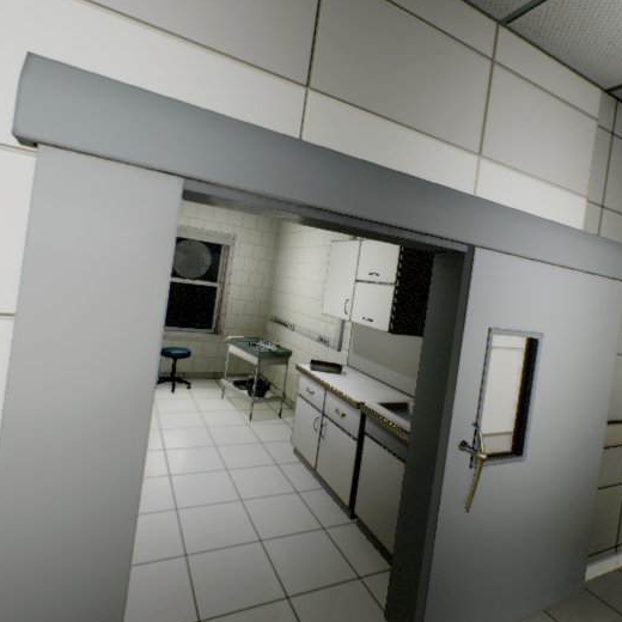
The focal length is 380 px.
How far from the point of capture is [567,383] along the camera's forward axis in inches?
92.5

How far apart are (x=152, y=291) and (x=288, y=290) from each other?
487cm

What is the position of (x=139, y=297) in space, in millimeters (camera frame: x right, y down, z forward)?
(-555, -50, 1257)

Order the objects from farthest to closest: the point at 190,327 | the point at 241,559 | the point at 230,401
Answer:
the point at 190,327 → the point at 230,401 → the point at 241,559

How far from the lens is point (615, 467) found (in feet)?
9.44

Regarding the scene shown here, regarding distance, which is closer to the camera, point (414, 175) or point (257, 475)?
point (414, 175)

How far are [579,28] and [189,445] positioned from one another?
444 cm

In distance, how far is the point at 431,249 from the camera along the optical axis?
6.56 feet

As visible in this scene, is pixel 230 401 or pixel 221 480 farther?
pixel 230 401

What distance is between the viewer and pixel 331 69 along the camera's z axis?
1.52m

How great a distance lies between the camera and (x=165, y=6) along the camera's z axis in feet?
4.06

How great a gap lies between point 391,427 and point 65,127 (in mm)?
2396

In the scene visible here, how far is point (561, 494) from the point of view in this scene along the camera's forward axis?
8.03 feet

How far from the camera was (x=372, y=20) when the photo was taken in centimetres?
157

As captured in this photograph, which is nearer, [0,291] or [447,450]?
[0,291]

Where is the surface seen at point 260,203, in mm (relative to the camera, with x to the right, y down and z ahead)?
(-191, -411, 1434)

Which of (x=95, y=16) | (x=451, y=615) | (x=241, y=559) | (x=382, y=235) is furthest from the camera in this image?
(x=241, y=559)

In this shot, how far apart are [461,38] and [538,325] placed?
1581 millimetres

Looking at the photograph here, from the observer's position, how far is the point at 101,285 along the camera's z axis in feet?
3.96

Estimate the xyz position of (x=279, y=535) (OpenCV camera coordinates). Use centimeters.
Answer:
(-22, 160, 288)

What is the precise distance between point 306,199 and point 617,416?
293 centimetres

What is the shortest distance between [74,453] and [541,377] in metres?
2.30

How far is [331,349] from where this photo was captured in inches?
187
